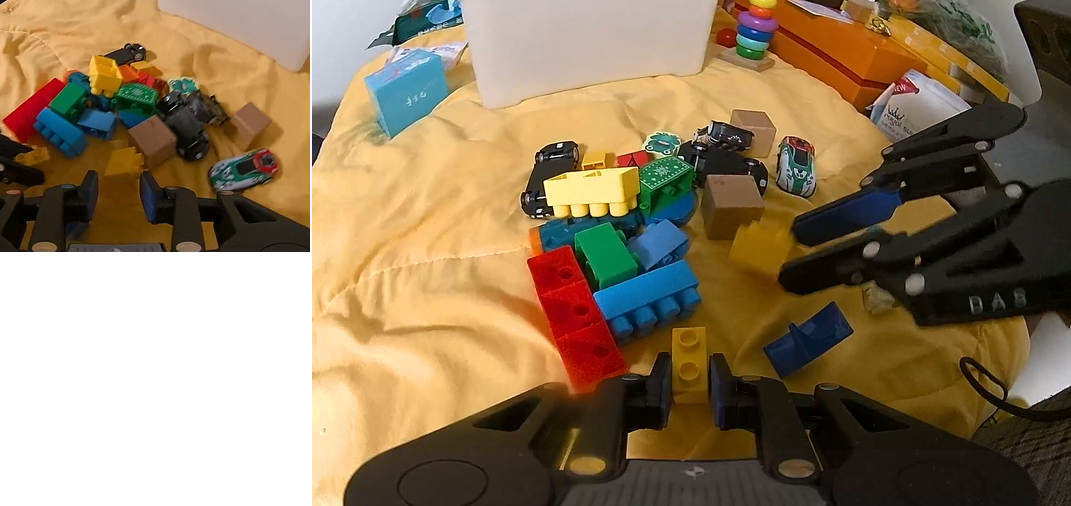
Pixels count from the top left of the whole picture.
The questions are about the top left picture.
Question: In this image, which is closer: the surface at column 228, row 109 or the surface at column 23, row 184?
Answer: The surface at column 23, row 184

Question: What's the camera depth reading for the surface at column 50, row 137?
Answer: 19.0 cm

Question: In this picture, how far from the camera is the surface at column 282, row 237?
Answer: 6.0 cm

Question: What's the distance from my viewpoint to the surface at column 63, row 82?
Answer: 22.0 cm

Question: Does the surface at column 209, row 193 appear closer to the camera than the surface at column 278, row 63 in this picture? Reply YES or NO.
Answer: YES

Question: Please give distance of the surface at column 50, row 137 from the surface at column 228, row 109.
Answer: 16.7 cm

Question: How far apart are the surface at column 23, row 184 and the surface at column 209, row 193 in real space, point to point?
Answer: 14.4 cm

